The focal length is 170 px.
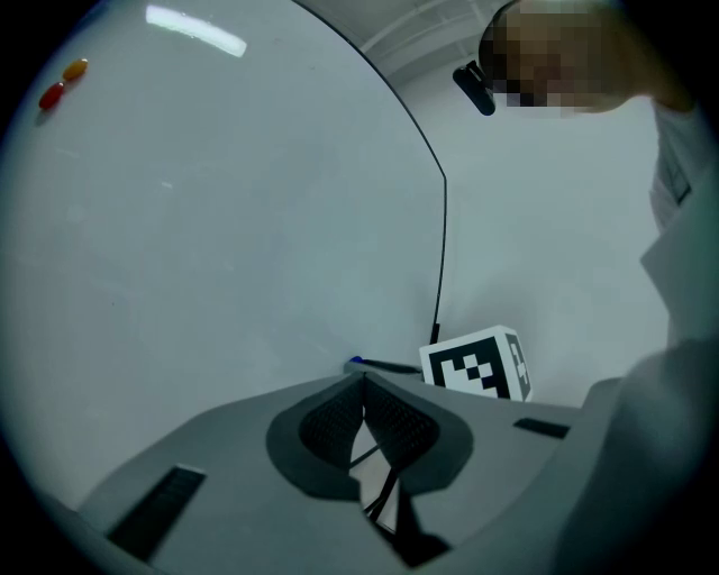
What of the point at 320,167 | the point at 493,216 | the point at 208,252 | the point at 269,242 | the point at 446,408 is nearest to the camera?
the point at 446,408

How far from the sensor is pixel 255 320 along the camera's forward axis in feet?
0.446

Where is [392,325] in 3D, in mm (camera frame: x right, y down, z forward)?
(60, 70, 309)

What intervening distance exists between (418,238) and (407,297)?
140mm

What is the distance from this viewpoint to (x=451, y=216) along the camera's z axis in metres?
0.568

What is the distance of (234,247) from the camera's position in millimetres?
119

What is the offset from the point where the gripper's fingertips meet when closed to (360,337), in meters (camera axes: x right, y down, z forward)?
(-0.008, 0.020, 0.133)

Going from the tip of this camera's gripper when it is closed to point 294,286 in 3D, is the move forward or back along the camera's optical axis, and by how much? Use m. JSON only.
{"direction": "forward", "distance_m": 0.053}

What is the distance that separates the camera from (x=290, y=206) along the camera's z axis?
15.2cm

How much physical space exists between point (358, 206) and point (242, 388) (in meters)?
0.254

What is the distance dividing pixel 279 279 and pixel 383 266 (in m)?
0.171

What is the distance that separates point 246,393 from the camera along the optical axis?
12.7 centimetres

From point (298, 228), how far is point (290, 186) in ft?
0.144

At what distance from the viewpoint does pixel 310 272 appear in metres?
0.176

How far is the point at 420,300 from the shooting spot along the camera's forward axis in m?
0.399

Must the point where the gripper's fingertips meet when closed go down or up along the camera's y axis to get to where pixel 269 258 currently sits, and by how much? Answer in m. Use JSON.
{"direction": "up", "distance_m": 0.080}

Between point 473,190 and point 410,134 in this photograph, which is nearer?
point 410,134

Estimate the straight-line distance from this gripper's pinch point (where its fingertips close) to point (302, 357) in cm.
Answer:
9.9

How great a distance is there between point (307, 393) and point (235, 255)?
11.9 cm

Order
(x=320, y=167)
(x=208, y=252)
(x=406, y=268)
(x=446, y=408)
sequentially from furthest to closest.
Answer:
(x=406, y=268) > (x=320, y=167) > (x=208, y=252) > (x=446, y=408)

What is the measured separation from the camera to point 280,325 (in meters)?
0.154

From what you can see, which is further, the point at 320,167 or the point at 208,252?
the point at 320,167

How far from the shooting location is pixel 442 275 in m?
0.528

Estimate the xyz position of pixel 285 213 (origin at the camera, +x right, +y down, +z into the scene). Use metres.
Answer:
(-0.072, -0.072, 0.150)

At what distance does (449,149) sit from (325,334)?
37.46 inches

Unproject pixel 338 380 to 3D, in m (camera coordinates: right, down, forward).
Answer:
(-0.013, 0.056, 0.095)

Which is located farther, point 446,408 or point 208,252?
point 208,252
